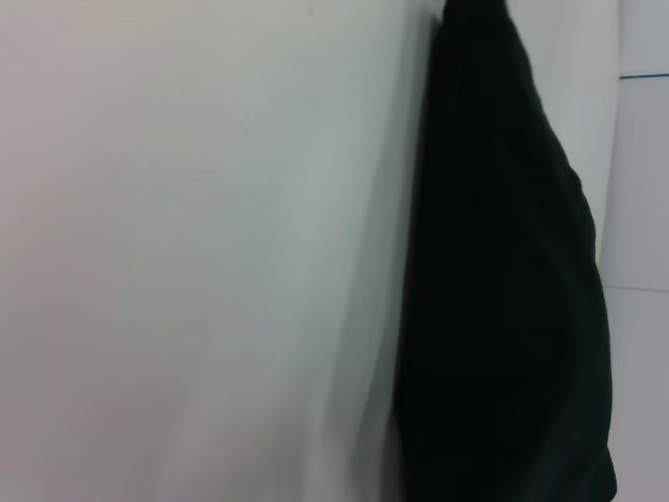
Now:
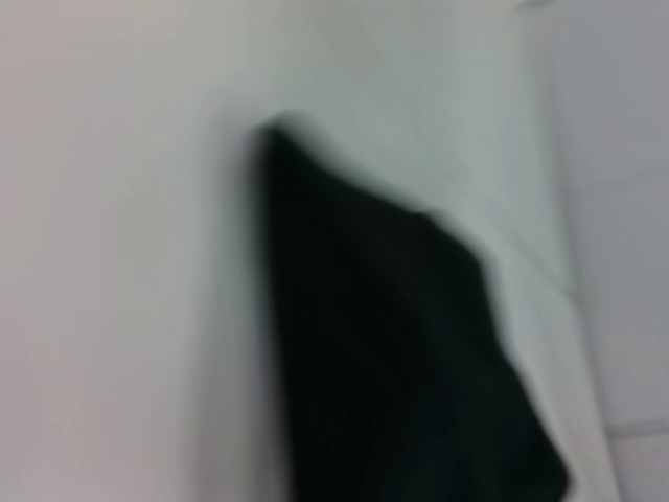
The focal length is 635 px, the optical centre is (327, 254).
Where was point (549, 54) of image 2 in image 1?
[665, 144]
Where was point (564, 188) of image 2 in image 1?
[626, 285]
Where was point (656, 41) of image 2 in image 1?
out of view
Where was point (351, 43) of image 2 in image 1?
out of view
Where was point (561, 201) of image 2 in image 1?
[618, 296]
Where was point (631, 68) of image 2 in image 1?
out of view
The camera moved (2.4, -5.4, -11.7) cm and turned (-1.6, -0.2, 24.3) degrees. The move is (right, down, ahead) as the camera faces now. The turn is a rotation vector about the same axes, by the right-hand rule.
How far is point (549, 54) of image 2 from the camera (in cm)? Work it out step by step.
Same point in image 1: (665, 144)
Lens distortion: small
With the camera's turn undone = (665, 144) rotated by (1.6, 0.2, -24.3) degrees = (591, -5)
Shift in y = -5 − 54 = -59 px
Pixels from centre = -5 − 254 = -259 px
Depth = (focal length × move down − pixels from centre × move ahead) / shift = (635 × (-5.4) − (-259) × (-11.7)) / (-59) = (-3429 − 3030.3) / (-59) = -6459.3 / (-59) = 109.5 cm
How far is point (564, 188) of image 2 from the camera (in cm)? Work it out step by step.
Same point in image 1: (626, 285)
Lens distortion: small
With the camera's turn undone = (626, 285) rotated by (1.6, 0.2, -24.3) degrees = (612, 141)
Shift in x = 612 − 564 = 48 px
Pixels from centre = 612 − 327 = 285 px
Depth = (focal length × move right − pixels from centre × move ahead) / shift = (635 × 2.4 − 285 × (-11.7)) / 48 = (1524 − (-3334.5)) / 48 = 4858.5 / 48 = 101.2 cm
